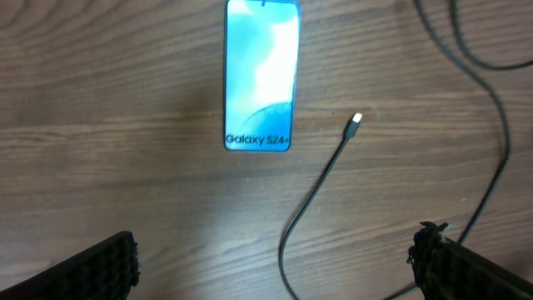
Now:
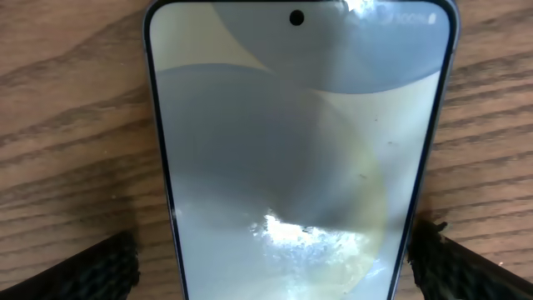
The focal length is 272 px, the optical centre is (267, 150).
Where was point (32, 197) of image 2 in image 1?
[174, 59]
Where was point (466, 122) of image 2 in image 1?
[310, 38]
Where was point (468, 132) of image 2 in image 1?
[311, 41]
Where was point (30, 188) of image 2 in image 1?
[174, 55]
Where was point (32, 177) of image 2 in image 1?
[176, 51]
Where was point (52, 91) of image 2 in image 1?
[192, 21]
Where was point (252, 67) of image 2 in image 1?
[252, 15]
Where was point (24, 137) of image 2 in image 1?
[179, 36]
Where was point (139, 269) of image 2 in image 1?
on the gripper
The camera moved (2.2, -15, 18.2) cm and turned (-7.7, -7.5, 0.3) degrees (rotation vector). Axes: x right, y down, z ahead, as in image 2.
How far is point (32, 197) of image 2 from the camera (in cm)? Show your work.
In image 1: (174, 59)
Lens distortion: small
Without the rotation = (174, 59) rotated by (7.7, 7.5, -0.3) degrees = (208, 21)
Shift in x = 208 - 32 = 176 px
Pixels from centre = 208 - 267 = -59 px
Depth = (focal length * move right - pixels from centre * move ahead) / shift = (272 * 2.2 - (-59) * 18.2) / 176 = (598.4 - (-1073.8)) / 176 = 1672.2 / 176 = 9.5 cm
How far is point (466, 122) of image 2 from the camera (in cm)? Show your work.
In image 1: (310, 38)
Lens distortion: small
Without the rotation = (310, 38) rotated by (7.7, 7.5, -0.3) degrees = (351, -12)
Shift in y = -12 - 122 = -134 px
Pixels from centre = -12 - 150 = -162 px
Depth = (focal length * move down - pixels from centre * move ahead) / shift = (272 * (-15) - (-162) * 18.2) / (-134) = (-4080 - (-2948.4)) / (-134) = -1131.6 / (-134) = 8.4 cm
